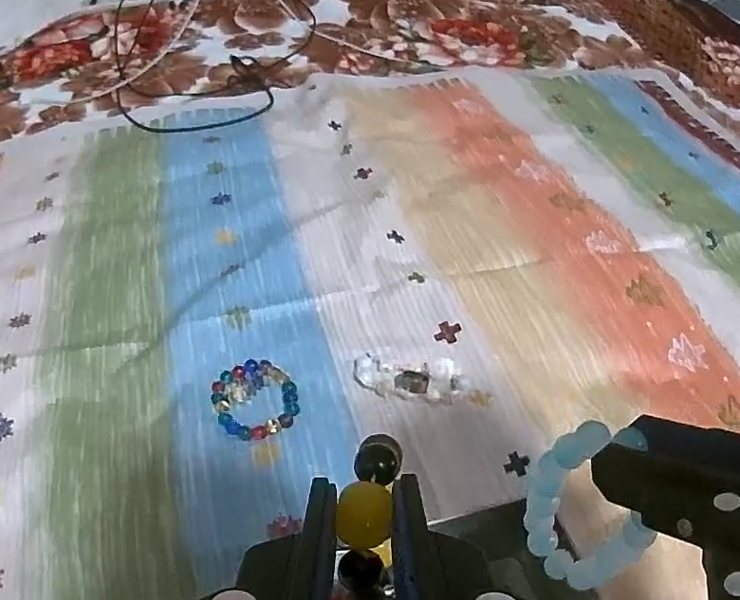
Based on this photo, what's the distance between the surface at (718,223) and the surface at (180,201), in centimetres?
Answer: 57.3 centimetres
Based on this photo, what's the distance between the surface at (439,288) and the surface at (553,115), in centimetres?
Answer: 41.0 centimetres
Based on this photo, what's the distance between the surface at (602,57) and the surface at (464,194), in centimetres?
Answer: 54.7 centimetres
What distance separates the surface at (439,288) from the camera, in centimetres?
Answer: 45.5 centimetres
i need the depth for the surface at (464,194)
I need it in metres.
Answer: 0.561 metres
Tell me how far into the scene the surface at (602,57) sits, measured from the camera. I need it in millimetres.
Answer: 885 millimetres
